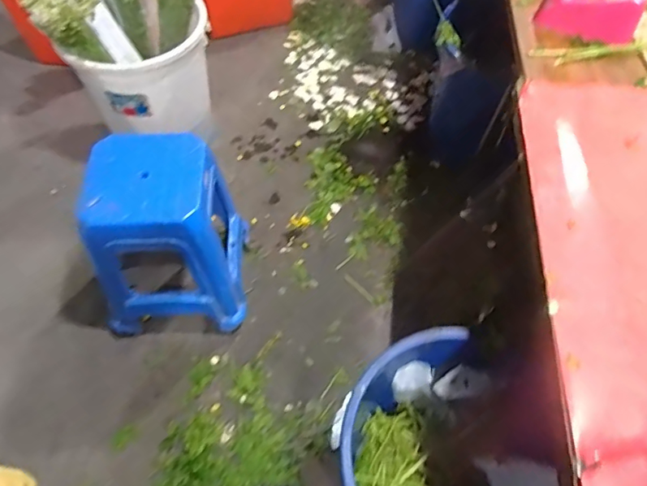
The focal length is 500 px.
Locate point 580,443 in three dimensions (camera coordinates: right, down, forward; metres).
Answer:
(0.316, 0.246, 0.609)

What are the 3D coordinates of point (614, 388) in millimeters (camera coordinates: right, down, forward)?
(390, 196, 667)

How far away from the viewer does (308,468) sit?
1.261 metres

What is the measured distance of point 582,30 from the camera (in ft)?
3.551

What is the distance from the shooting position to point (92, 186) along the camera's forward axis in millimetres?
1138

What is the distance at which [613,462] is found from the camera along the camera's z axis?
1.963ft

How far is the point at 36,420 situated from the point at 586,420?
1.303 metres

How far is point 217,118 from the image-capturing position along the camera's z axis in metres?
1.929

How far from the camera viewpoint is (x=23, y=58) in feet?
7.457

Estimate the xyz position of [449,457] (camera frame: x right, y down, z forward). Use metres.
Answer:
(0.273, 0.463, 1.075)

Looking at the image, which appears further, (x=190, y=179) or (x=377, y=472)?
(x=190, y=179)

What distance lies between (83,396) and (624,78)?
1.507 meters

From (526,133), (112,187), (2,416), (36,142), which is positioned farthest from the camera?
(36,142)

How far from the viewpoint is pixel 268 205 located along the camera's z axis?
1.748 metres

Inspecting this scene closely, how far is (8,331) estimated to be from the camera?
1470 mm

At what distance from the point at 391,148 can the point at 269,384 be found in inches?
39.89

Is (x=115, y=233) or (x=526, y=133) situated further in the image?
(x=115, y=233)

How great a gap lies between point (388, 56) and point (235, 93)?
0.720m

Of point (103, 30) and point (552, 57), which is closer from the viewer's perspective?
point (552, 57)

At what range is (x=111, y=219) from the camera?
1086 mm

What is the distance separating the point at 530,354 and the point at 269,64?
1.654 m

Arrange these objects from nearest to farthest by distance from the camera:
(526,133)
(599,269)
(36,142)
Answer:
(599,269)
(526,133)
(36,142)

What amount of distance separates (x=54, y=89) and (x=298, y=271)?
5.131 ft
